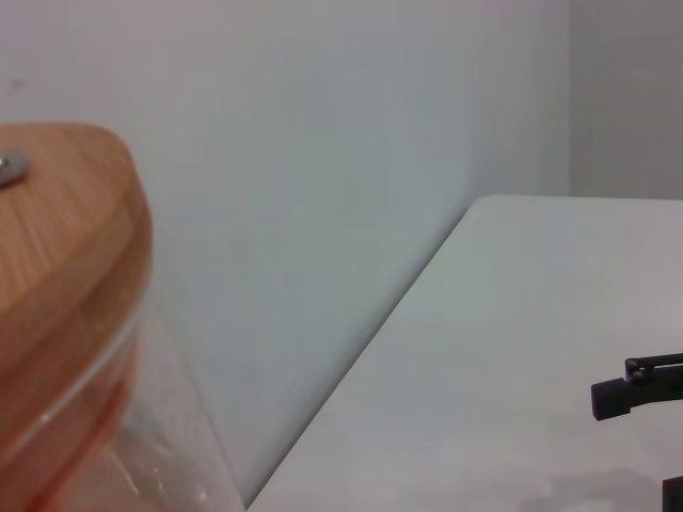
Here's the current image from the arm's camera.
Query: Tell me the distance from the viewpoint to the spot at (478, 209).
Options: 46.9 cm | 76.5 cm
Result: 76.5 cm
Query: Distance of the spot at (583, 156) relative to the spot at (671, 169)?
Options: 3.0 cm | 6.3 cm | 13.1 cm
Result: 13.1 cm
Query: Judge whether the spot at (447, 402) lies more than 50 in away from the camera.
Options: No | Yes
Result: No
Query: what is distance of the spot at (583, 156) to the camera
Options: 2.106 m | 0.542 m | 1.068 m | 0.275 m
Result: 1.068 m
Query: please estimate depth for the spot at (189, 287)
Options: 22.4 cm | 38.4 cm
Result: 38.4 cm
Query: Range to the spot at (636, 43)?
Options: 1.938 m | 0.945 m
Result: 0.945 m
